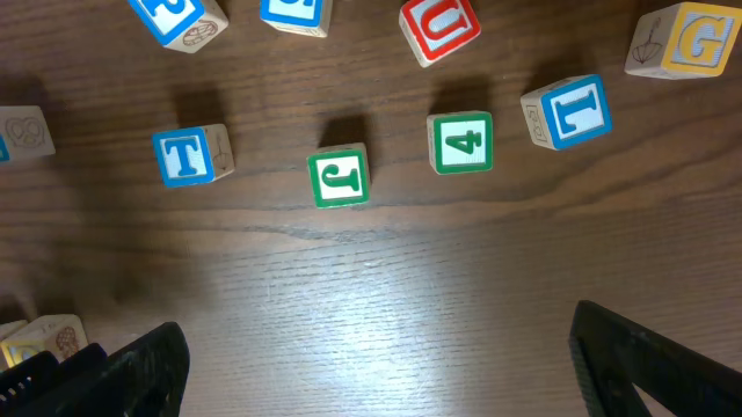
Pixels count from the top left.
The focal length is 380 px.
[request] With a barrier placed midway between the block at 686,34 and the cube at 565,108, which side of it in the image, left or right, would the arm reach to grab the block at 686,34?
[reply] right
[request] If you removed whichever of the cube at 565,108 or the block at 686,34 is further left in the image, which would remain?
[reply] the block
[request] For a loop over y counting down from height-1 in top-left-origin pixel coordinates, which is reached first, the block at 686,34 or the cube at 565,108?
[reply] the cube
